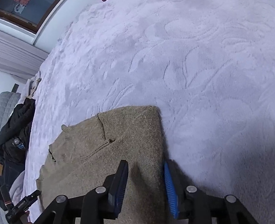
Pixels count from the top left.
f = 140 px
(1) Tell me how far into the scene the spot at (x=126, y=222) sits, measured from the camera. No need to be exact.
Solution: 98 mm
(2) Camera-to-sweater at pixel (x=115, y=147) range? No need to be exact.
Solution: 140 mm
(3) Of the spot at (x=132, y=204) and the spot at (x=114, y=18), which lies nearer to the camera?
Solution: the spot at (x=132, y=204)
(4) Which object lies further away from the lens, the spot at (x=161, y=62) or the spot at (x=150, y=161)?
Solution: the spot at (x=161, y=62)
